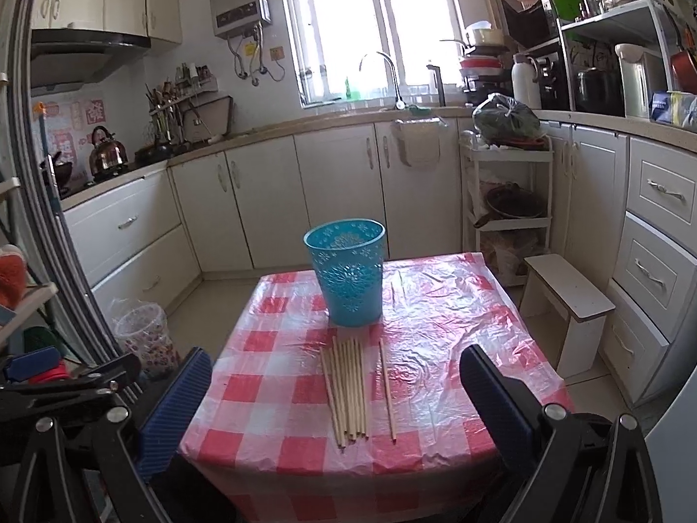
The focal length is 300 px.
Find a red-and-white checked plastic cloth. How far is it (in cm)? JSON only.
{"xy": [259, 436], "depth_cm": 33.6}
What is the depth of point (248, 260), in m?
1.642
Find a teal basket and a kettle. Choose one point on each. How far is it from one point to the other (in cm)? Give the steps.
Teal basket: pixel (347, 250), depth ~ 45.1 cm
Kettle: pixel (109, 154), depth ~ 121.4 cm
Gap in the image plane ~ 136.6 cm
Depth gap = 121.4 - 45.1 = 76.3 cm
Straight-line distance = sqrt(gap in the image plane**2 + depth gap**2) = sqrt(136.6**2 + 76.3**2) = 156.5 cm
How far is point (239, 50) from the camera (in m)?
1.534
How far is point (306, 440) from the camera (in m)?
0.327
